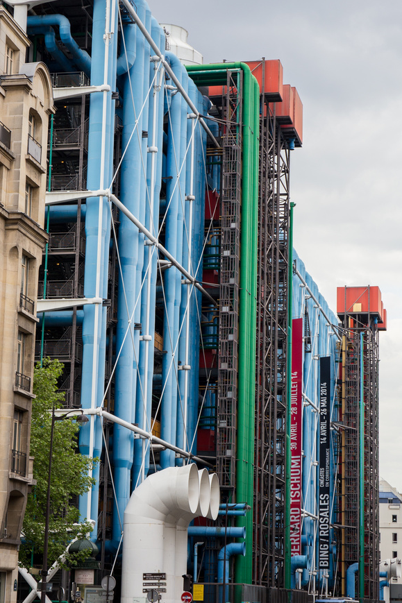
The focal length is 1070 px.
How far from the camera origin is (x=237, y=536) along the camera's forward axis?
227ft

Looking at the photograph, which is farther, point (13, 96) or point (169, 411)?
point (169, 411)

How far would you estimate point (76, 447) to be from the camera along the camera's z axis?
53.7m

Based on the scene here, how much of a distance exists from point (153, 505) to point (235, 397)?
19.3 metres

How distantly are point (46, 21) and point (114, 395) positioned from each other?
69.9 ft

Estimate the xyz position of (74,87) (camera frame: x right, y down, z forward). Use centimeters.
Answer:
(-690, -1168, 5823)

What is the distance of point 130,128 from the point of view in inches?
2457

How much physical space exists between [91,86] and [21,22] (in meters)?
5.30

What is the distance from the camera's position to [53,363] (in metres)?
48.6

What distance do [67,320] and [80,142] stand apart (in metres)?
10.1

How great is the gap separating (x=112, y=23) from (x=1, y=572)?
1236 inches

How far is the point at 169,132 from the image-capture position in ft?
235

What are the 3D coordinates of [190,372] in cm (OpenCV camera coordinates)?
(-71, 483, 7309)

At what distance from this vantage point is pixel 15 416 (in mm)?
41987

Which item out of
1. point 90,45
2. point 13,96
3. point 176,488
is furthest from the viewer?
point 90,45

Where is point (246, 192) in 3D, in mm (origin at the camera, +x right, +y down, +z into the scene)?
(3307, -7867, 77162)

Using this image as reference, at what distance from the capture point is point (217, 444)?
71555 millimetres

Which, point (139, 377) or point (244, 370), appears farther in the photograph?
point (244, 370)

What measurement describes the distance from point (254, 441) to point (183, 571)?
20397 mm

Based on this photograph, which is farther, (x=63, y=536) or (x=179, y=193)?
(x=179, y=193)

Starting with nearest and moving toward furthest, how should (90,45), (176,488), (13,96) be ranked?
(13,96) < (176,488) < (90,45)

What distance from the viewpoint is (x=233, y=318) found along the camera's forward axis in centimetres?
7436

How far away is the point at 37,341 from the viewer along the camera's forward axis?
59311 mm
